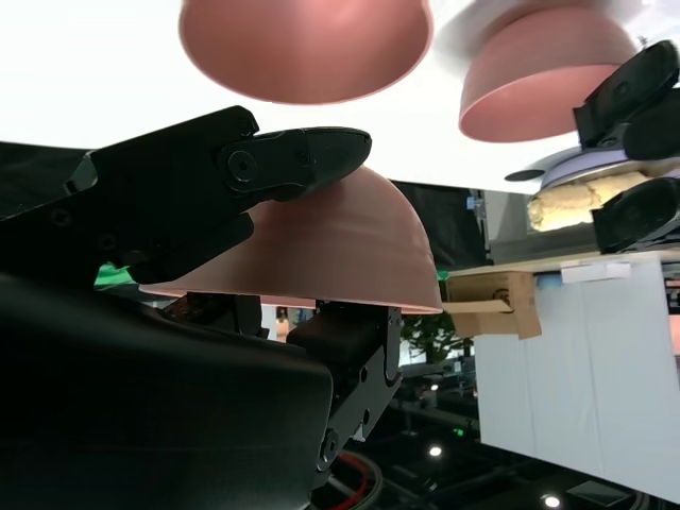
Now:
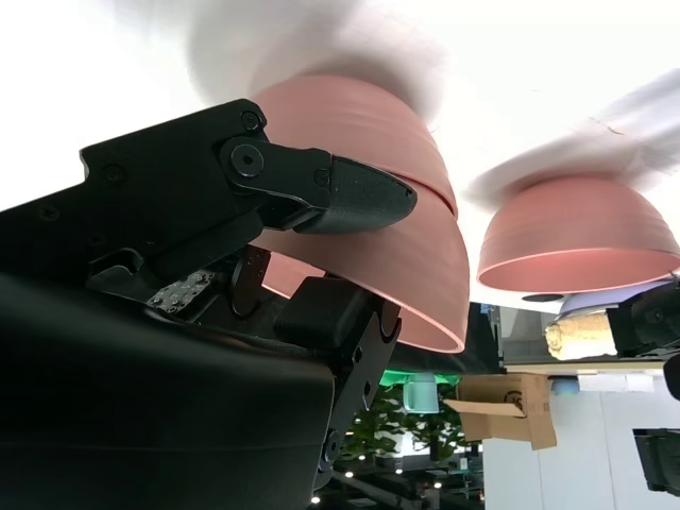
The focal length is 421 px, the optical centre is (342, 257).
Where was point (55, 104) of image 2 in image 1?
out of view
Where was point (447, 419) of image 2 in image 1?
[441, 325]
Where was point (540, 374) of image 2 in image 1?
[525, 271]
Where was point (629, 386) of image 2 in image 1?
[608, 273]
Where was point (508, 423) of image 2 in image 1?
[496, 319]
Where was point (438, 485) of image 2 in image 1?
[434, 387]
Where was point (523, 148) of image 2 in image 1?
out of view
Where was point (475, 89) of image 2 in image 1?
out of view
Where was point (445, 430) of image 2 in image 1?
[439, 336]
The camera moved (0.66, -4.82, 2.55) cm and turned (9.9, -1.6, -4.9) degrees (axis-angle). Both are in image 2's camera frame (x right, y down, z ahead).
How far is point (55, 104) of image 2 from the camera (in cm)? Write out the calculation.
Same point in image 1: out of view, so can't triangulate
Estimated depth ≈ 21.5 cm
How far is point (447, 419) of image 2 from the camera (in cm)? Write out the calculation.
Same point in image 1: (441, 325)
Lens distortion: small
Without the rotation = (441, 325) rotated by (-9.9, 1.6, 4.9) degrees = (449, 413)
Disparity in y = 413 - 419 = -6 px, too small to triangulate
Estimated depth ≈ 366.9 cm
